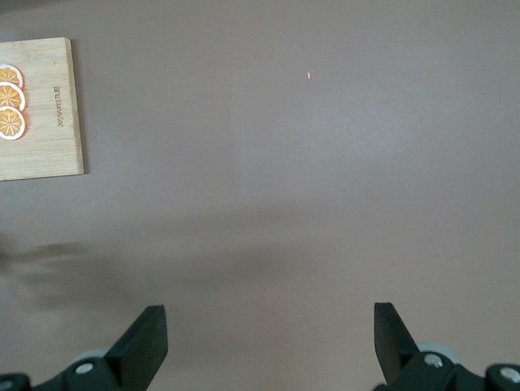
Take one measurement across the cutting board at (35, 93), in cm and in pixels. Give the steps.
Real span: about 23.4 cm
Edge pixels: (31, 40), (42, 176)
Apparent span = sqrt((42 - 31)^2 + (176 - 40)^2) = 136 px
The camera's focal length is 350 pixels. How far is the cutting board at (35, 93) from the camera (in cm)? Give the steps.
Distance = focal length * real span / apparent span = 350 * 23.4 / 136 = 60.2 cm
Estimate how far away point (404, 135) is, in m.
0.608
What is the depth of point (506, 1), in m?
0.591
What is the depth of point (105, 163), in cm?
62.7
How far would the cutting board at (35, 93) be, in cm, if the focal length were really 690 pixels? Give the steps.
Distance = focal length * real span / apparent span = 690 * 23.4 / 136 = 118.7 cm
